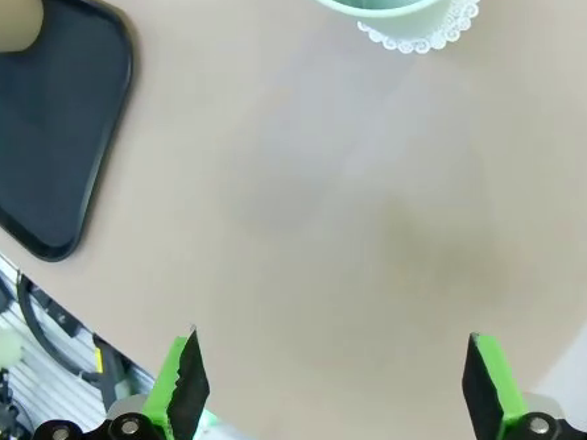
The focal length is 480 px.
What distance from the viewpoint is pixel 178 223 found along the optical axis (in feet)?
1.35

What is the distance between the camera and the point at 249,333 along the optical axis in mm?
419

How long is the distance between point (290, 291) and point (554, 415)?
31.1 centimetres

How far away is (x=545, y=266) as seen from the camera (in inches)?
13.02

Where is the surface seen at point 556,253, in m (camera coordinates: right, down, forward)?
(0.199, 0.026, 0.326)

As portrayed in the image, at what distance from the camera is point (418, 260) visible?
0.36 metres

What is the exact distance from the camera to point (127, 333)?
18.09 inches

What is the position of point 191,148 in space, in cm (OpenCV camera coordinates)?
(-8.5, -5.9, 39.1)

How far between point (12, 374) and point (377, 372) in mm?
746

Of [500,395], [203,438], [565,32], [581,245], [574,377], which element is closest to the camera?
[500,395]

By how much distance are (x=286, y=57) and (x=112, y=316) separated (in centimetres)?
30.6

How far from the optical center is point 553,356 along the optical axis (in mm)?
345

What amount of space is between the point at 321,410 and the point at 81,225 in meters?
0.28

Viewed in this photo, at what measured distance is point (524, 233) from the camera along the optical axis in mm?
330

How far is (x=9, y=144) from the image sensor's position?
1.477 ft

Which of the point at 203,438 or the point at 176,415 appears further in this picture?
the point at 203,438

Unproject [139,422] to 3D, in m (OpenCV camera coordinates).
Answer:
(-0.035, 0.046, 0.098)

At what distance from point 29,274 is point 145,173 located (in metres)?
0.21

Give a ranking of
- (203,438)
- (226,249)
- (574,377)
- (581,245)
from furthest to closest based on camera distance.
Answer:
1. (574,377)
2. (203,438)
3. (226,249)
4. (581,245)

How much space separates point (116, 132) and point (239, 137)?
4.82 inches

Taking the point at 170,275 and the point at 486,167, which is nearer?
the point at 486,167

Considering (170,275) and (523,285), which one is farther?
(170,275)

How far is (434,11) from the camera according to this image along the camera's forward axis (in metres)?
0.20
